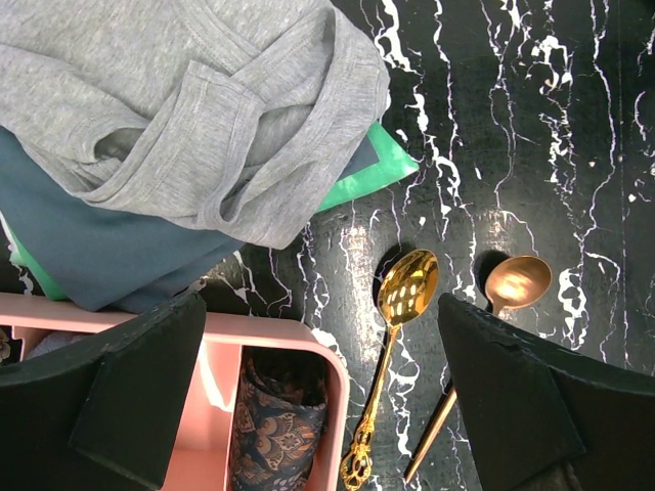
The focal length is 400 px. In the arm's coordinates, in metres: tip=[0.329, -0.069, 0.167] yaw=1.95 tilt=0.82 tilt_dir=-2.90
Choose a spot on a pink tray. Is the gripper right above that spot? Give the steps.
Pink tray: pixel (199, 462)
Where the gripper would land: (295, 262)
Error right in the picture ≈ -0.071 m
Error up in the picture ≈ -0.148 m
Picture right, in the arm's axes = (cos(yaw), sin(yaw)) = (cos(1.95), sin(1.95)) = (-0.370, 0.929)
Picture up, in the arm's axes = (-sin(yaw), cos(yaw)) = (-0.929, -0.370)
Move = error right × picture right + error up × picture up = -0.071 × (-0.370, 0.929) + (-0.148) × (-0.929, -0.370) = (0.164, -0.011) m
Target = tip + move = (0.329, -0.069) + (0.164, -0.011) = (0.493, -0.080) m
Length of the move = √(0.164² + (-0.011)²) = 0.164 m
Lined up (within 0.02 m)? 0.164 ≥ 0.02, so no
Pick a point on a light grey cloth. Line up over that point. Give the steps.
Light grey cloth: pixel (212, 115)
Where the gripper would land: (295, 262)
Error right in the picture ≈ -0.055 m
Error up in the picture ≈ 0.093 m
Picture right, in the arm's axes = (cos(yaw), sin(yaw)) = (cos(1.95), sin(1.95)) = (-0.370, 0.929)
Picture up, in the arm's axes = (-sin(yaw), cos(yaw)) = (-0.929, -0.370)
Move = error right × picture right + error up × picture up = -0.055 × (-0.370, 0.929) + 0.093 × (-0.929, -0.370) = (-0.066, -0.086) m
Target = tip + move = (0.329, -0.069) + (-0.066, -0.086) = (0.263, -0.155) m
Length of the move = √((-0.066)² + (-0.086)²) = 0.108 m
Already lined up (within 0.02 m)? 0.108 ≥ 0.02, so no
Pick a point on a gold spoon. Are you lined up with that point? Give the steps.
Gold spoon: pixel (407, 286)
Where the gripper would land: (295, 262)
Error right in the picture ≈ 0.078 m
Error up in the picture ≈ -0.014 m
Picture right, in the arm's axes = (cos(yaw), sin(yaw)) = (cos(1.95), sin(1.95)) = (-0.370, 0.929)
Picture up, in the arm's axes = (-sin(yaw), cos(yaw)) = (-0.929, -0.370)
Move = error right × picture right + error up × picture up = 0.078 × (-0.370, 0.929) + (-0.014) × (-0.929, -0.370) = (-0.016, 0.078) m
Target = tip + move = (0.329, -0.069) + (-0.016, 0.078) = (0.313, 0.009) m
Length of the move = √((-0.016)² + 0.078²) = 0.080 m
Lined up (within 0.02 m)? 0.080 ≥ 0.02, so no
